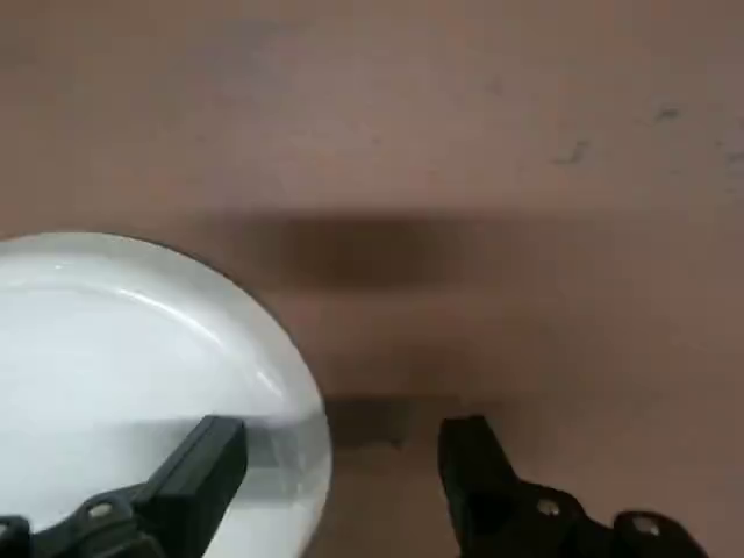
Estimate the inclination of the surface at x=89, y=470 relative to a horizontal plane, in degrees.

3

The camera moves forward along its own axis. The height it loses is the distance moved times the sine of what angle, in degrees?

79

